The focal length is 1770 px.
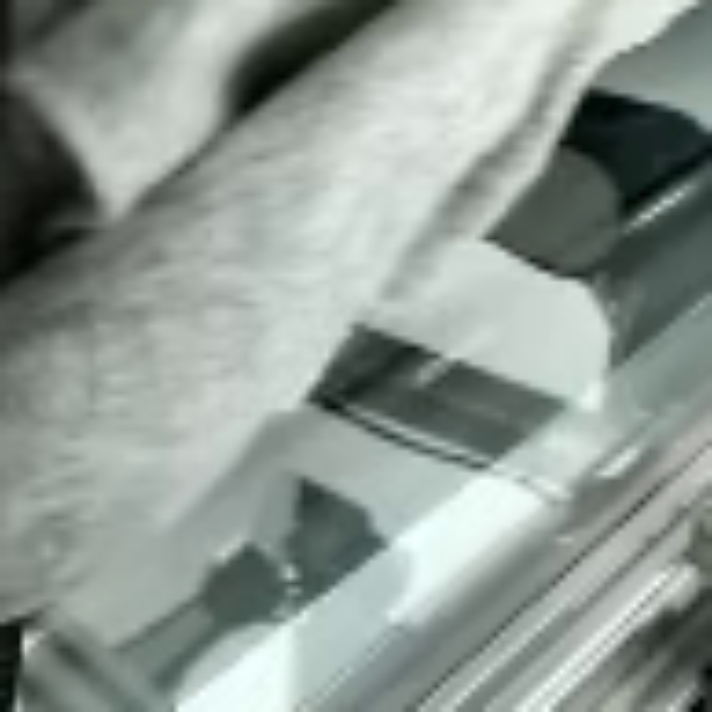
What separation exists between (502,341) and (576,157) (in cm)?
4.6

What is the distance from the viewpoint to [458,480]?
39.8 cm

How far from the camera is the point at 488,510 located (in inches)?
16.40

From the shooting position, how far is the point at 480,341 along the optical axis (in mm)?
401

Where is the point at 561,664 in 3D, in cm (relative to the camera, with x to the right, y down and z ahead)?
(5.7, 8.5, 48.6)

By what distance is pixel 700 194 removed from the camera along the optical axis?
0.46 m

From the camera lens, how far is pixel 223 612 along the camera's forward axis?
360 millimetres

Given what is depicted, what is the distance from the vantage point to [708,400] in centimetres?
55.0

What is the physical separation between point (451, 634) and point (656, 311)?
0.10 m

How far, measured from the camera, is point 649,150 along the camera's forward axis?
43.8 cm

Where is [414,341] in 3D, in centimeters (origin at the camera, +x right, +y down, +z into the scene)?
(1.3, -0.3, 38.7)

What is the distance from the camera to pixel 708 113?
45.6cm

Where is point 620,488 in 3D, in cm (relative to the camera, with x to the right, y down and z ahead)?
(7.8, 3.9, 52.2)

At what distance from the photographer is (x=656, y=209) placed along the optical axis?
455 mm
